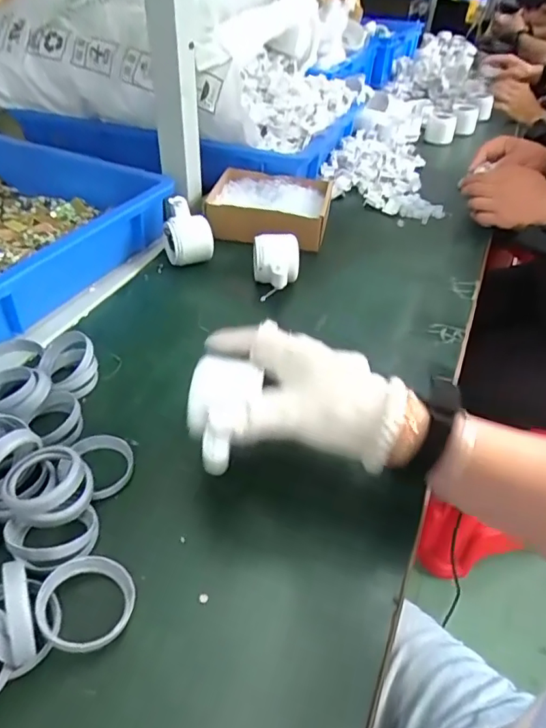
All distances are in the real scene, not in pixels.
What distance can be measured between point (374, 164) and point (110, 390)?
682mm

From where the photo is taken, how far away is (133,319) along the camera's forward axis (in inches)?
23.11

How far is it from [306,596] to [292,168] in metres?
0.654

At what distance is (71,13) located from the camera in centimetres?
87.1

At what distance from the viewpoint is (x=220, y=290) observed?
0.692 metres

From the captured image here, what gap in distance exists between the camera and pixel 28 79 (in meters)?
0.889

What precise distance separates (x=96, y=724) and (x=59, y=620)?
6.7 cm

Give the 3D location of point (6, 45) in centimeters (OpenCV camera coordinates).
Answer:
(-46.2, -55.3, 88.8)

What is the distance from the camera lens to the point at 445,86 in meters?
1.533

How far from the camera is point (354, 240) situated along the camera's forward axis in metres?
0.759

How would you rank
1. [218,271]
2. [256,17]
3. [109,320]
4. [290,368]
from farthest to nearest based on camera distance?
[256,17]
[218,271]
[109,320]
[290,368]

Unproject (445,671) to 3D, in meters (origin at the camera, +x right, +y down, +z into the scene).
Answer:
(0.155, 0.274, 0.455)

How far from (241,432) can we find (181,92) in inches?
20.64

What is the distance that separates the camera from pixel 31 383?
1.549 feet

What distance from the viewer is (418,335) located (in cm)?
58.1

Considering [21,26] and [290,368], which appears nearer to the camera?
[290,368]

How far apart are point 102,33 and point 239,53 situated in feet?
0.869

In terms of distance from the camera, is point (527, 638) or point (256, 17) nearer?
point (256, 17)

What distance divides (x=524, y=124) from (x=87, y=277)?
1311mm

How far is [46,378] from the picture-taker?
483 mm

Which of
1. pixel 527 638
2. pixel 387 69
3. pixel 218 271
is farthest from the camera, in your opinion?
pixel 387 69

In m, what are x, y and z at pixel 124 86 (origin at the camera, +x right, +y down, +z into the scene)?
(-0.237, -0.442, 0.814)

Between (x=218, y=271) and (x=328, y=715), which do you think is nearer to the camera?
(x=328, y=715)
